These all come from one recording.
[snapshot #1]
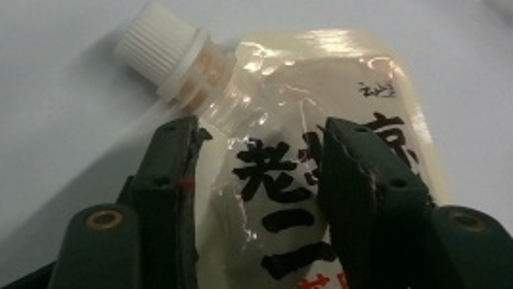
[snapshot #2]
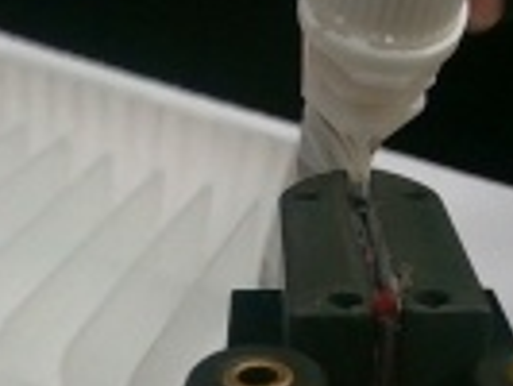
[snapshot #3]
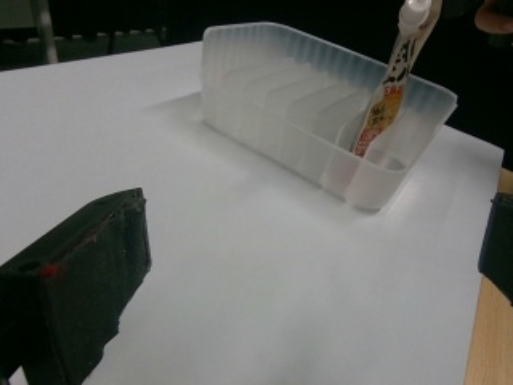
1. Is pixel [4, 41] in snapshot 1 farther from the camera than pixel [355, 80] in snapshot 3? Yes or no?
No
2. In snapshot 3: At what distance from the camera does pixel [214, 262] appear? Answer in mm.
~237 mm
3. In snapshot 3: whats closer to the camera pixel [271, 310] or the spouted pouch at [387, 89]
Pixel [271, 310]
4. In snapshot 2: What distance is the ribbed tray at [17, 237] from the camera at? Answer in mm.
~336 mm
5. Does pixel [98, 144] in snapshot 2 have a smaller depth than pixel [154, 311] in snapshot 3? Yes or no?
No
